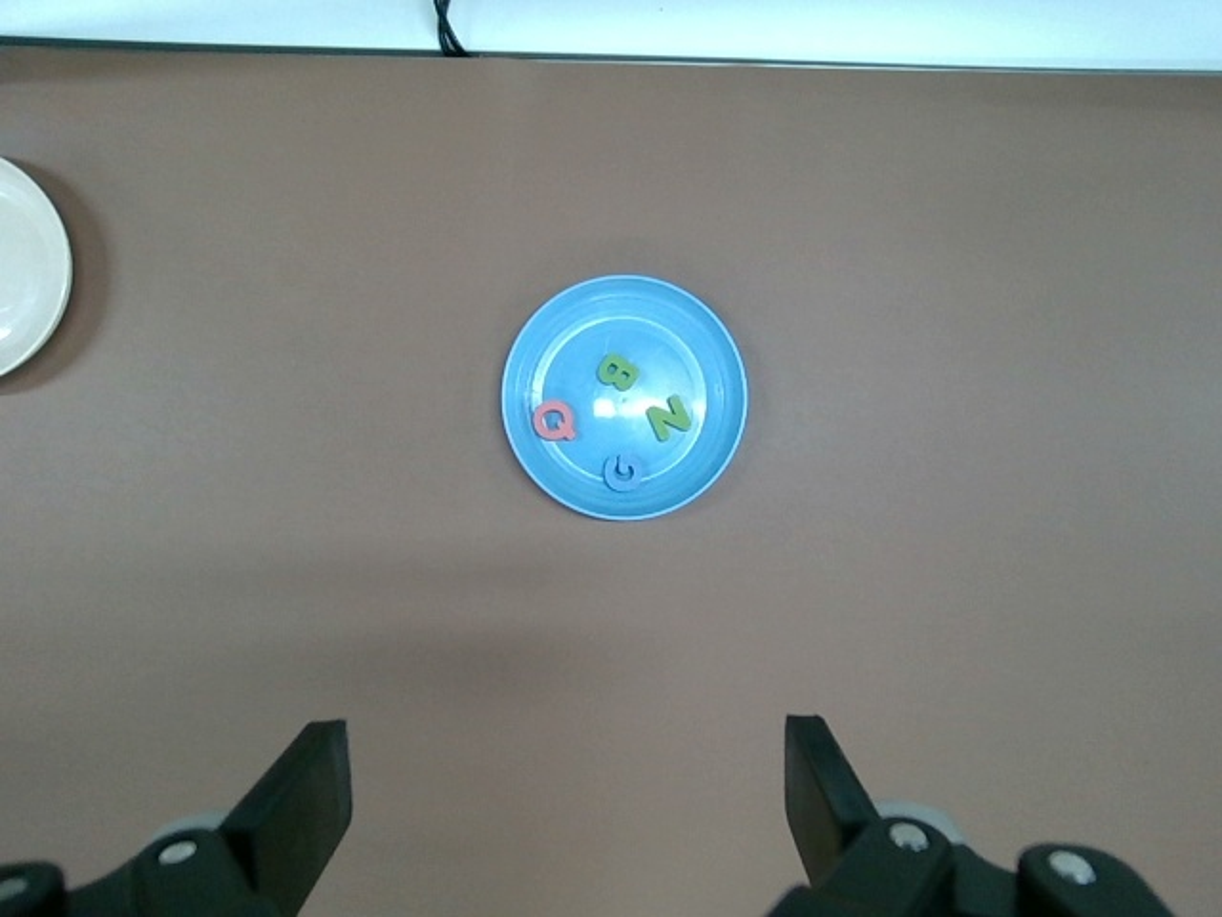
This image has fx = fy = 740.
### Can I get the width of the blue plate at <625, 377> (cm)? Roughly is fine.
20 cm.

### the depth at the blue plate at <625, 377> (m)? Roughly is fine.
0.61 m.

